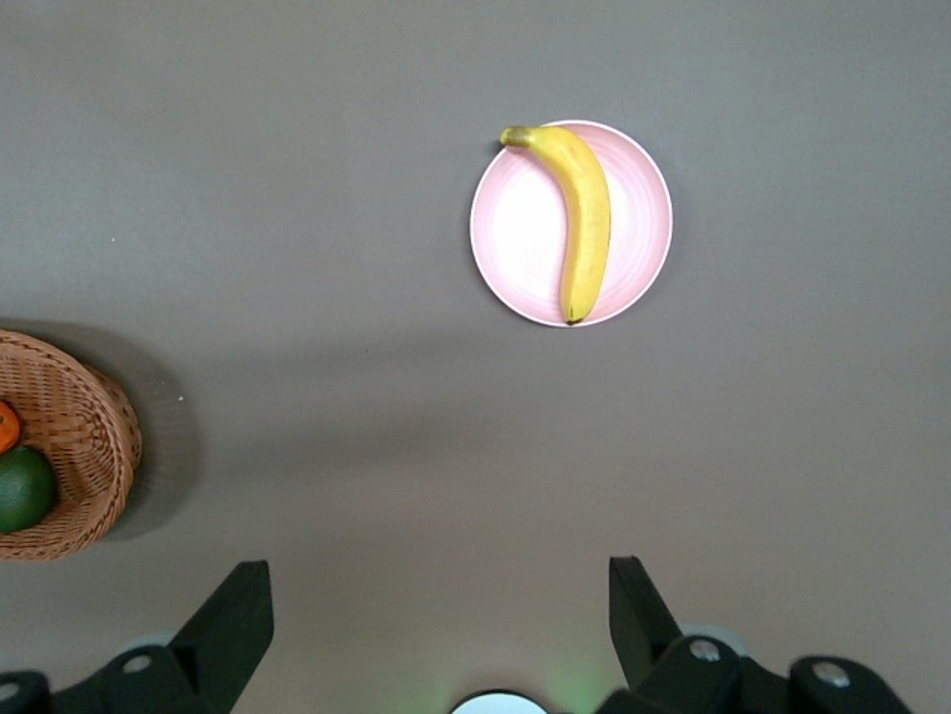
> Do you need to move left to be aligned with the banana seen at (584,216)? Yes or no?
no
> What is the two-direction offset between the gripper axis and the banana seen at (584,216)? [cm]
right: 11 centimeters; up: 15 centimeters
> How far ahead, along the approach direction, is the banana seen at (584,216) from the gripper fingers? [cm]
40 centimeters
